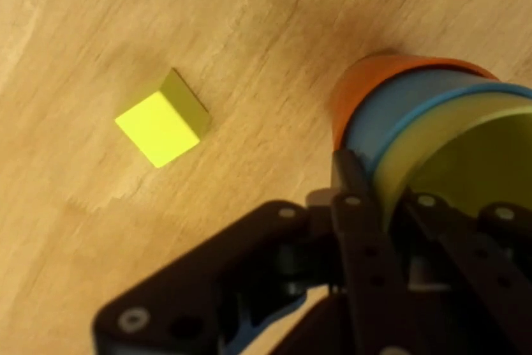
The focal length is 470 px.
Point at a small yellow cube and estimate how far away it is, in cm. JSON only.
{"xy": [157, 129], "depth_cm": 23.2}
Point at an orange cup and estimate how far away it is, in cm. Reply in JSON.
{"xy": [359, 86], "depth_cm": 20.2}
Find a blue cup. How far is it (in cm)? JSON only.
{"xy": [407, 90], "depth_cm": 16.9}
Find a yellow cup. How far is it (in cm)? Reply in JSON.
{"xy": [527, 169], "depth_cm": 18.0}
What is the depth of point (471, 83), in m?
0.153
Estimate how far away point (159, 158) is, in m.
0.238
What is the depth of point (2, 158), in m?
0.261
